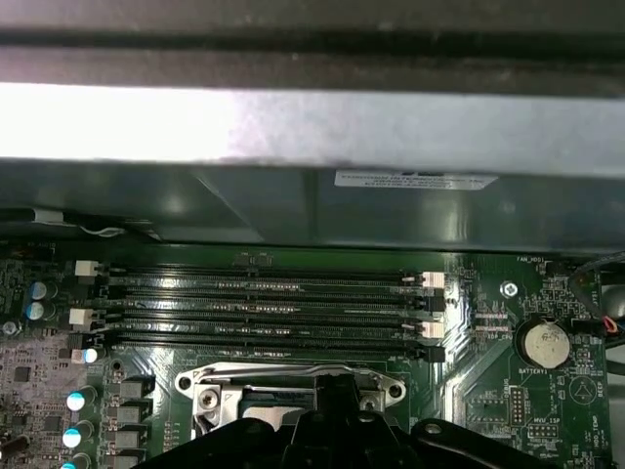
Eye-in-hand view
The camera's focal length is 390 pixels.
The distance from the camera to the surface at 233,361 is 6.8 inches.
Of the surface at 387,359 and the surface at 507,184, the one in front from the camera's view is the surface at 507,184.
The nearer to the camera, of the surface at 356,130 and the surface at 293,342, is the surface at 356,130.
